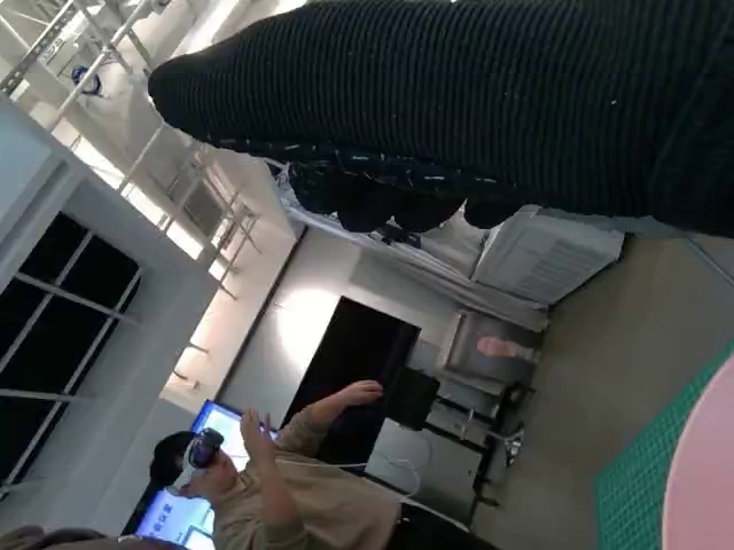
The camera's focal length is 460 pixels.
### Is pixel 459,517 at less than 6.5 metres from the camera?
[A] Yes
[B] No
A

